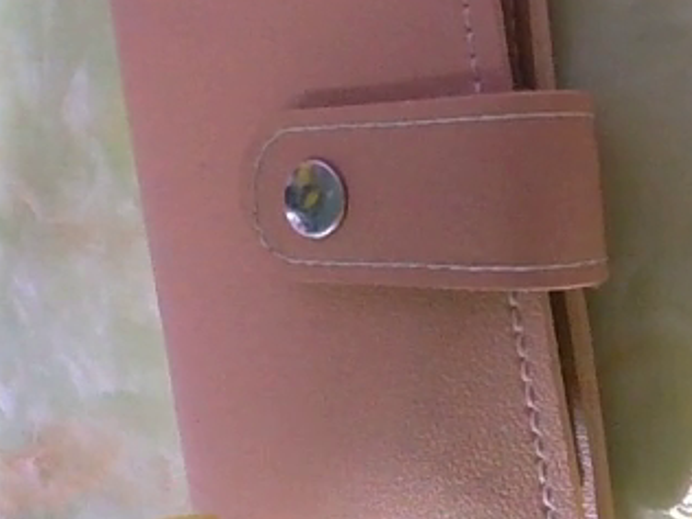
The camera depth at the spot at pixel x=583, y=460 is 9.9 cm.
Looking through the camera, the spot at pixel x=344, y=101 is about 10.7 cm away.
The image puts the spot at pixel x=355, y=333 at a depth of 11.2 cm.
